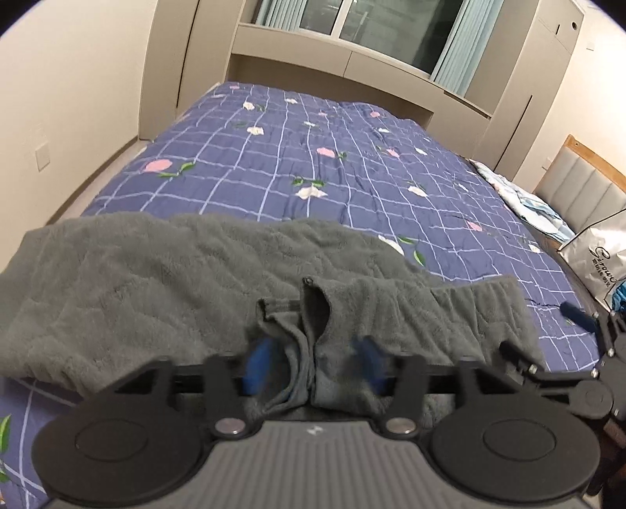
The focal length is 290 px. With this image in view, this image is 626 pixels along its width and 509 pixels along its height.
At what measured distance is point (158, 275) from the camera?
18.1 centimetres

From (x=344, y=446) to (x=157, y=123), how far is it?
2.084 metres

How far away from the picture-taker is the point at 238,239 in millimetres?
245

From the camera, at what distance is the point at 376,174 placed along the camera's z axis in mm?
604

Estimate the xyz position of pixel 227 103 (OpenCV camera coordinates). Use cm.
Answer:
(-26.8, -50.6, 73.6)

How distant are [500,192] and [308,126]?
883mm

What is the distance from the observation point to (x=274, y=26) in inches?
58.95

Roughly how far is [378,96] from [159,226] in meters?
1.949

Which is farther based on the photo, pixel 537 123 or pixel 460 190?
pixel 537 123

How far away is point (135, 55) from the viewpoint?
106.7 centimetres

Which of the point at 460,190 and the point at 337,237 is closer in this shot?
the point at 337,237

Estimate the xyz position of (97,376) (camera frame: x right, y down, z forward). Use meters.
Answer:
(-0.114, 0.054, 0.111)

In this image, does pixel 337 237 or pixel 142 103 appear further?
pixel 142 103

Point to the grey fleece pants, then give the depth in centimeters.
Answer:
(156, 282), 17.7 centimeters

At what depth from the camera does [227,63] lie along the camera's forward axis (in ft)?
4.415

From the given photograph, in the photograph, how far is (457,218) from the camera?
547 mm

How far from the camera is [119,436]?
0.047m

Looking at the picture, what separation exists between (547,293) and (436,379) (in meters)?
0.564

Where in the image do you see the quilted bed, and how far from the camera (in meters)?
(313,156), 0.559 meters
